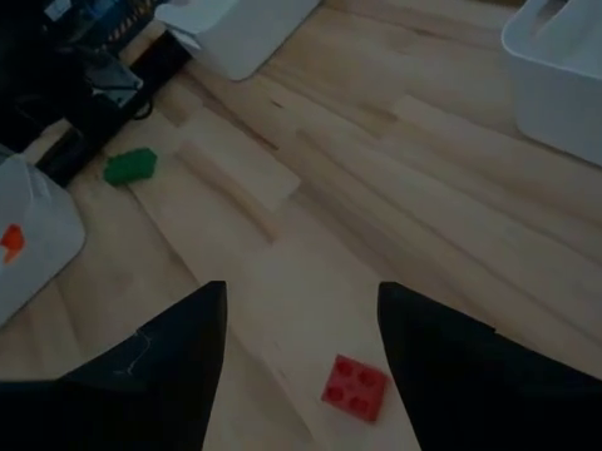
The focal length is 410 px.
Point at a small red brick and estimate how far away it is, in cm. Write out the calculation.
Pixel: (354, 385)
Opposite edges: (328, 379), (383, 399)
Size in the image = √((383 - 328)² + (399 - 379)²) = 59 px
Actual size ≈ 3.5 cm
Distance from the camera = focal length × actual size / size in the image = 410 × 3.5 / 59 = 24.3 cm
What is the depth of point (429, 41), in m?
0.383
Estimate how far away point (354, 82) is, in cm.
40.4
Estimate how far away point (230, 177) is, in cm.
42.2
